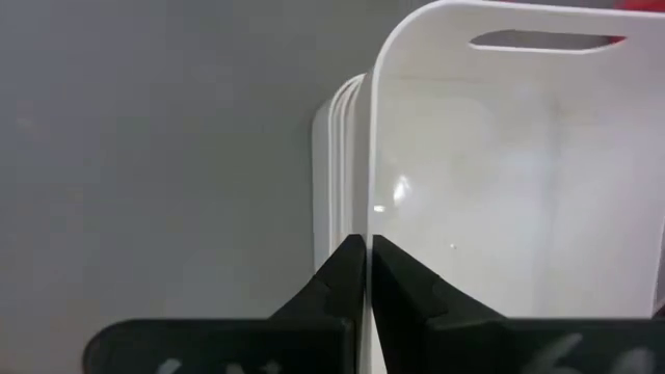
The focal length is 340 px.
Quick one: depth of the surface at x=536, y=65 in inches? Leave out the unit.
6.3

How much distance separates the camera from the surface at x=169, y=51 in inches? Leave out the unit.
8.8

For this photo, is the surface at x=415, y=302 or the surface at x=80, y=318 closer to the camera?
surface at x=415, y=302

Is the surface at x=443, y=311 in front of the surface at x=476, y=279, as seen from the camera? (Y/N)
Y

